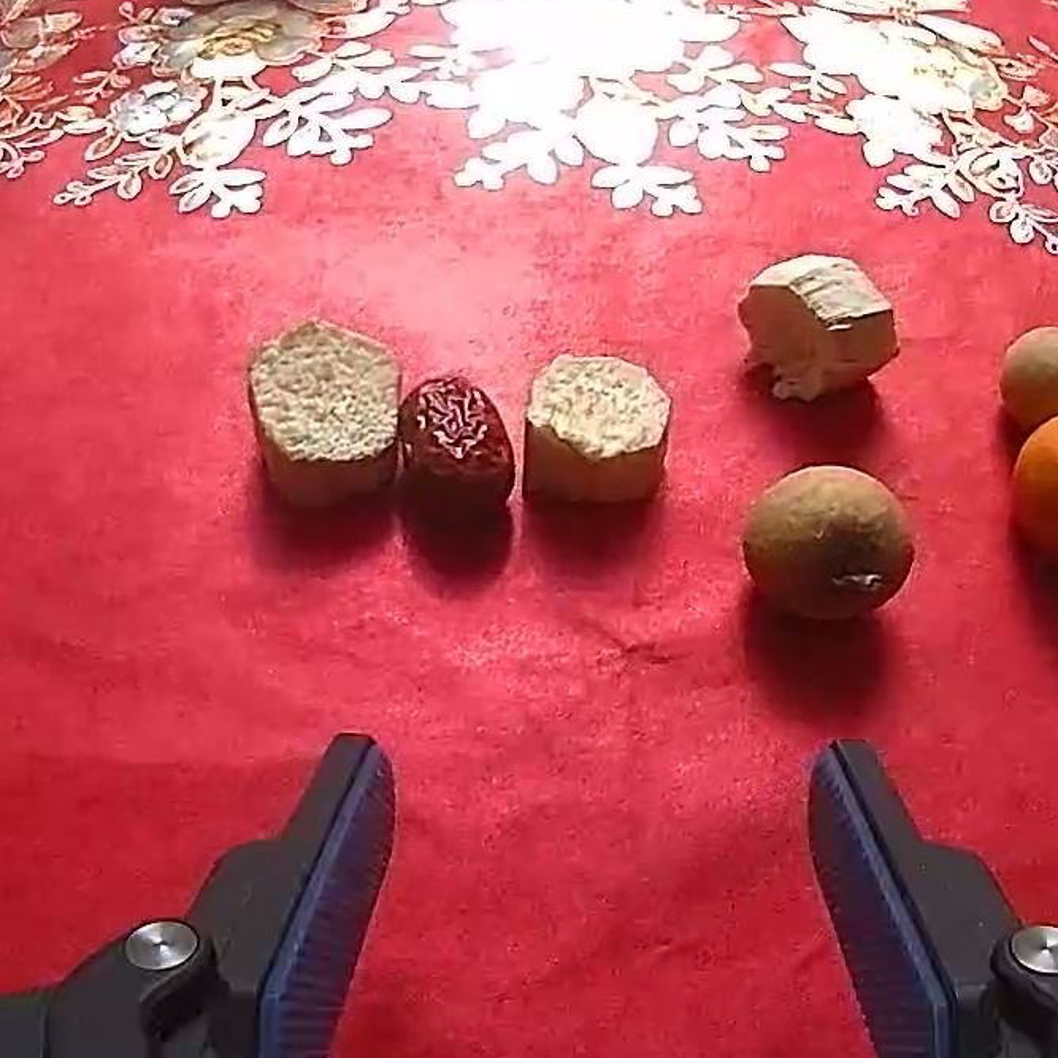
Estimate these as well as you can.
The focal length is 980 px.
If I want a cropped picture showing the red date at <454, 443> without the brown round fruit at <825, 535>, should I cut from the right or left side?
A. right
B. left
A.
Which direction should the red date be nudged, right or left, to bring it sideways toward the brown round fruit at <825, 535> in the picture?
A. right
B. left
A.
